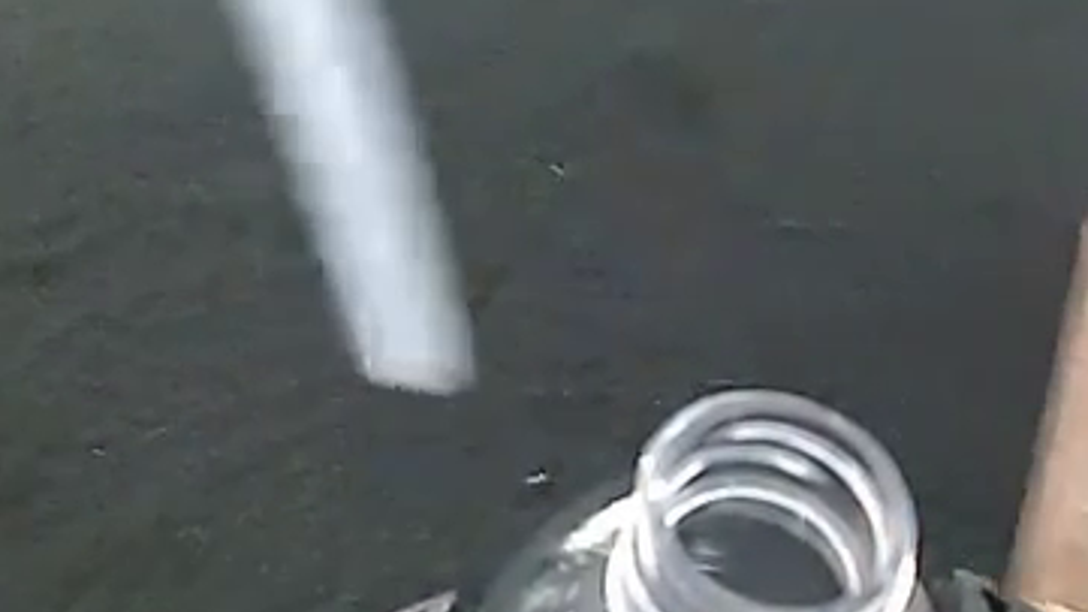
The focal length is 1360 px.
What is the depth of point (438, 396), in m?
0.264
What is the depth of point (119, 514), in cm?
24.9
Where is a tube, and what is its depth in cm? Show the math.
Position in the image: (308, 43)
Opposite edges: (243, 50), (380, 5)
Size in the image = √((380 - 243)² + (50 - 5)²) = 144 px
True size ≈ 3.5 cm
Depth = focal length · true size / size in the image = 1360 · 3.5 / 144 = 33.1 cm
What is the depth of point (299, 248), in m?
0.287
